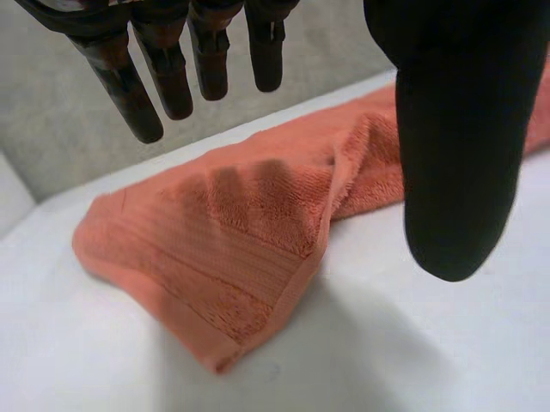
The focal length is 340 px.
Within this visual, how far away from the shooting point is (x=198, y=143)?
2.074 feet

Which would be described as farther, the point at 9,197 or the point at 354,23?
the point at 354,23

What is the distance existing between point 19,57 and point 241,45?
0.358 metres

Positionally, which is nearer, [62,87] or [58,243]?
[58,243]

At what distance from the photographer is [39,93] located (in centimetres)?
55.7

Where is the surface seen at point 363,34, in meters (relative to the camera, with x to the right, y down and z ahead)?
(0.174, -0.344, 0.661)

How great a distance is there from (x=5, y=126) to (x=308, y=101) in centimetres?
53.6

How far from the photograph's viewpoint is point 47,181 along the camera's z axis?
608mm

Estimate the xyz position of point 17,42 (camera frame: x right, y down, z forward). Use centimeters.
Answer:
(-40.6, -26.2, 52.7)

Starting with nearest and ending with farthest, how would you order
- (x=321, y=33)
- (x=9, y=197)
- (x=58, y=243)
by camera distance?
(x=58, y=243)
(x=9, y=197)
(x=321, y=33)

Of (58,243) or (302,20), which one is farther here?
(302,20)

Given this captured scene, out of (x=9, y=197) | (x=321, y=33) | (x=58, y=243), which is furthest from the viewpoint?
(x=321, y=33)

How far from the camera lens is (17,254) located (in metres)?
0.393

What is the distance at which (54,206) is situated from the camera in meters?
0.550

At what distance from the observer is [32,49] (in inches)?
21.04

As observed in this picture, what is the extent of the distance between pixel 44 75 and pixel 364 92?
551mm

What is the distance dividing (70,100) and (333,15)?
0.499 metres

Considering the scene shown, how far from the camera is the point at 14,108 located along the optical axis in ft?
1.823

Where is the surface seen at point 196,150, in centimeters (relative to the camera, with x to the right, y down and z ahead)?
(-14.0, -10.3, 59.6)

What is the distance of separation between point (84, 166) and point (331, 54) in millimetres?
513

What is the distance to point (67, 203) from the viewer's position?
21.26 inches

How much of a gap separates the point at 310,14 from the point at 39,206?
23.61 inches

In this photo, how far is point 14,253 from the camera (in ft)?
1.313
